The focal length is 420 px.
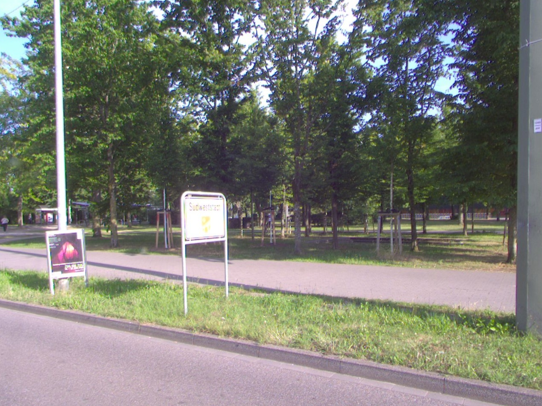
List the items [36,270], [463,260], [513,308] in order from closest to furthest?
[513,308], [36,270], [463,260]

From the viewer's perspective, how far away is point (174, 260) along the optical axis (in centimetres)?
1227

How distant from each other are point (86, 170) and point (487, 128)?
14.6 m

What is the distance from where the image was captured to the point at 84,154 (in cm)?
1872

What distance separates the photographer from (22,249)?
17.6 meters

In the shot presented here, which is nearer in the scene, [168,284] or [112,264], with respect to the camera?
[168,284]

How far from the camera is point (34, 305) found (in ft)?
24.0

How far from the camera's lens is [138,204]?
2206 cm

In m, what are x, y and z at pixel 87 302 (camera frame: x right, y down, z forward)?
(-3.12, 1.62, 7.08)

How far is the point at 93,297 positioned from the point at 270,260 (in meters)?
5.41

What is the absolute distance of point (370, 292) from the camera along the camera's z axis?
716 cm

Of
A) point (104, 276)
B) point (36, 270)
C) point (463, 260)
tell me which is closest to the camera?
point (104, 276)

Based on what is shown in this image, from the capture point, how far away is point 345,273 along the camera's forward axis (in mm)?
9083

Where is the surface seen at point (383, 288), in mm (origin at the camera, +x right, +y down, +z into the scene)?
(2035, 1493, 7545)

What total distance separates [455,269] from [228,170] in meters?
7.60

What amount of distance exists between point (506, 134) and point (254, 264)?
23.9ft

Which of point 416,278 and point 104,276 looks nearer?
point 416,278

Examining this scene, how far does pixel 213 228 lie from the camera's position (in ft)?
21.7

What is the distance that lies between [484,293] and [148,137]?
1488 centimetres

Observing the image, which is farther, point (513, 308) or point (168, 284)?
point (168, 284)

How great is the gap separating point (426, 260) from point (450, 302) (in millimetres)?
4972

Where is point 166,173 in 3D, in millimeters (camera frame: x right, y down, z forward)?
(-4065, -1070, 16414)

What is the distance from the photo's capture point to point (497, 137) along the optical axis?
9665 millimetres
